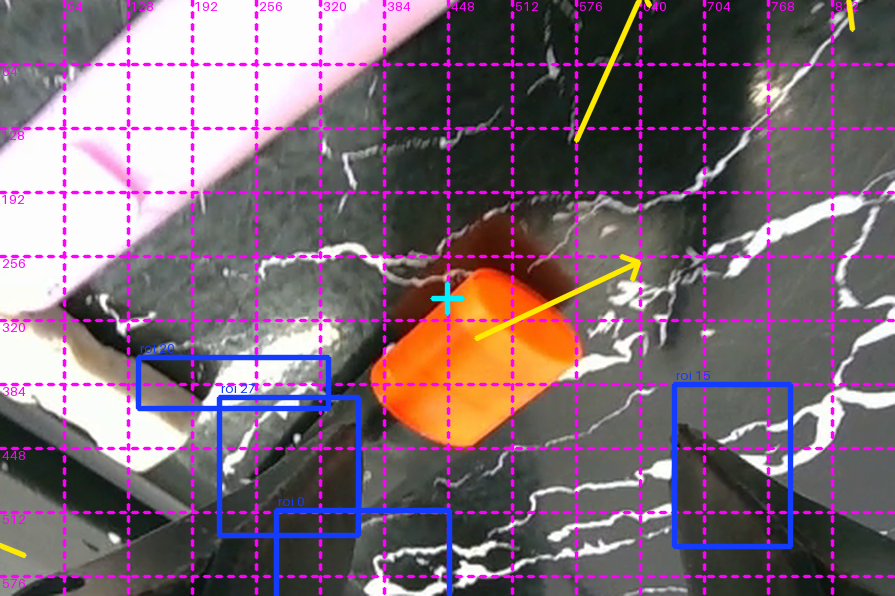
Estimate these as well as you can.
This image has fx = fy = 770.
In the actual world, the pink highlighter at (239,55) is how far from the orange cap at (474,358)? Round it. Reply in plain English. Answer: Straight-line distance, the pink highlighter at (239,55) to the orange cap at (474,358): 6 cm.
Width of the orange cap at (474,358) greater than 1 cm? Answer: yep
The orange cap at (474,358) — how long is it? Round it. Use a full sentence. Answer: In real life, the orange cap at (474,358) is about 3 cm long.
